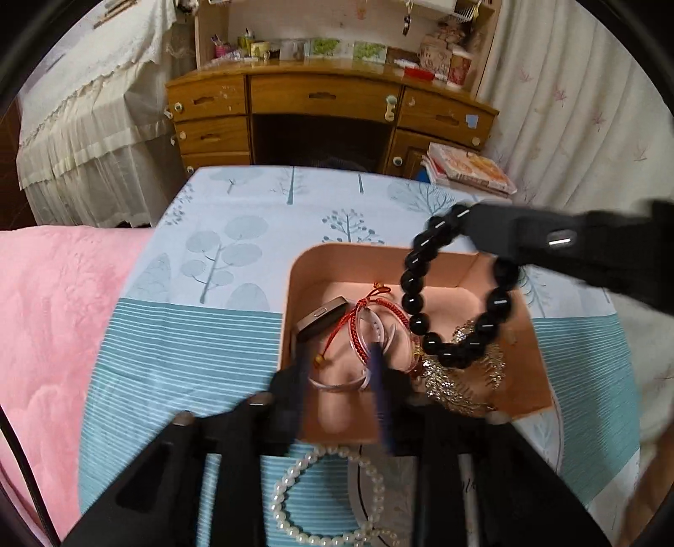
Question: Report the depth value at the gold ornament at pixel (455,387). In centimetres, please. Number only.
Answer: 15.4

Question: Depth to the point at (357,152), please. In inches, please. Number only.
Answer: 42.2

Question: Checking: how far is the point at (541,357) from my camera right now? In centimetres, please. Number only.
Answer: 13.3

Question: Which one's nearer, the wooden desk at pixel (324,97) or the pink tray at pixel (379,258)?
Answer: pink tray

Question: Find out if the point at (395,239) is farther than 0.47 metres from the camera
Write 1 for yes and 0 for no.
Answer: 0

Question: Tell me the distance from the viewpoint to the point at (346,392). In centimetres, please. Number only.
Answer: 16.1

